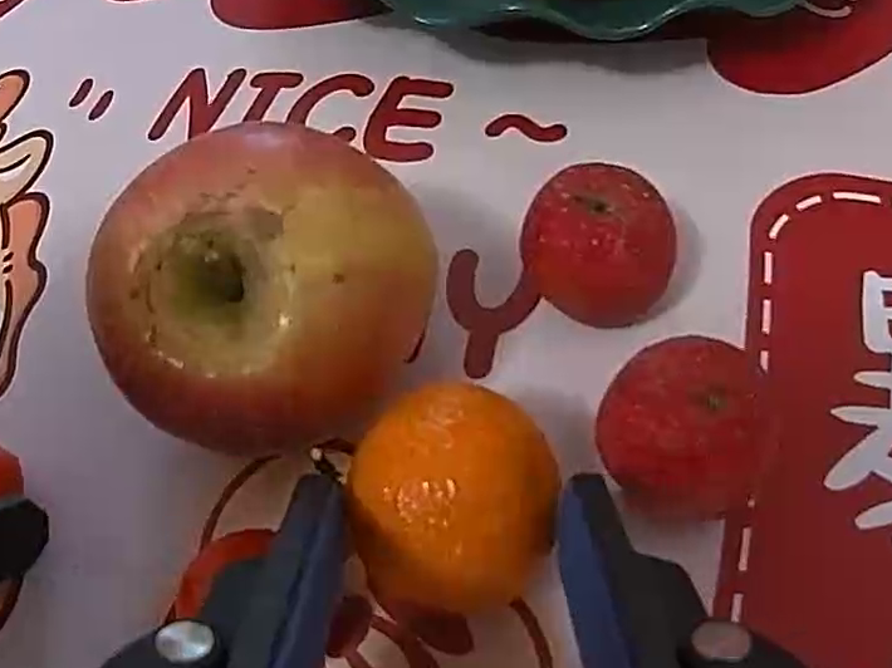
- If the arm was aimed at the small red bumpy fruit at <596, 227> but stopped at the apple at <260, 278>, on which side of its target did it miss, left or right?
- left
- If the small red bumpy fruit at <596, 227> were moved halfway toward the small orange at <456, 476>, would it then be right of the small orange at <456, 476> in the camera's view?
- yes
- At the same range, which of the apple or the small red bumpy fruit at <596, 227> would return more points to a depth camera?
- the apple
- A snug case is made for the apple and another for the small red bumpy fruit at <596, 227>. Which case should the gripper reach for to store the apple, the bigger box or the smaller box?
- the bigger box
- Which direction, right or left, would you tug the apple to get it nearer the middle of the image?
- right
